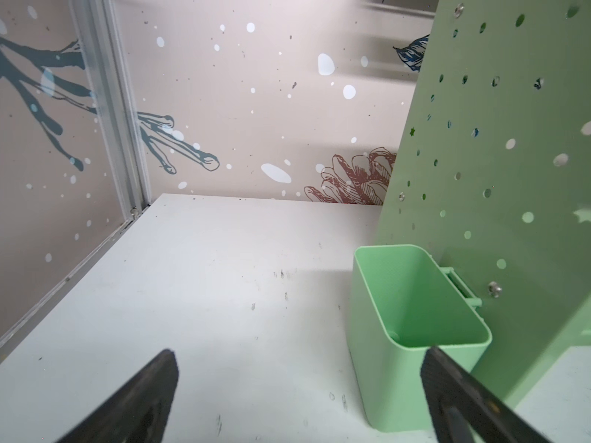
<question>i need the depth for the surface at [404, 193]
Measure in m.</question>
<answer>Approximately 0.259 m.</answer>
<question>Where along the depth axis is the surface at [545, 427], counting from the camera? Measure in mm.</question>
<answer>Approximately 203 mm.</answer>
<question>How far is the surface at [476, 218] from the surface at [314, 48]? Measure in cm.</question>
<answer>Approximately 38.4 cm.</answer>
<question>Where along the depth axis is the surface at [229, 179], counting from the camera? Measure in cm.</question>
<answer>Approximately 50.8 cm.</answer>
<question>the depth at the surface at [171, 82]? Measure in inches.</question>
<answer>Approximately 16.8 in.</answer>
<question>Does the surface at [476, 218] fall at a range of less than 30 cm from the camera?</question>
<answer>Yes.</answer>
